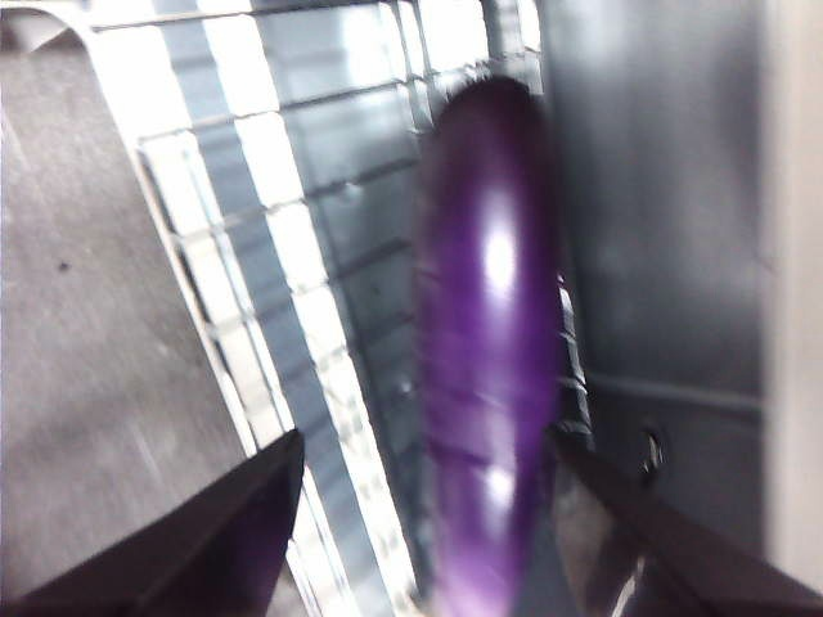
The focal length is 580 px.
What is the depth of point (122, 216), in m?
0.19
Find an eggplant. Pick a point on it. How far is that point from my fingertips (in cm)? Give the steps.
Where the fingertips would meet: pixel (426, 445), depth: about 12.3 cm
Eggplant: pixel (489, 361), depth: about 15.1 cm
Forward = object depth - fingertip depth = 15.1 - 12.3 = 2.8 cm
Right of the fingertips: about 1.7 cm
Down from the fingertips: about -1.5 cm
Distance = sqrt(forward^2 + right^2 + down^2) = sqrt(2.8^2 + 1.7^2 + (-1.5)^2) = 3.6 cm
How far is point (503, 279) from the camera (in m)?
0.15
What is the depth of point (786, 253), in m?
0.13
